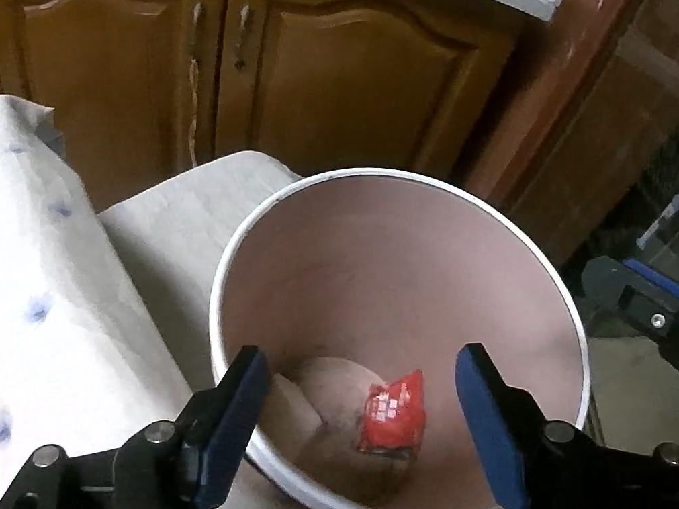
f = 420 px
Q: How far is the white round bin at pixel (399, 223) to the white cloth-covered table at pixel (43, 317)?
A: 0.223m
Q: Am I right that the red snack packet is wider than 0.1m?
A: no
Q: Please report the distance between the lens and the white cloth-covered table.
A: 0.154m
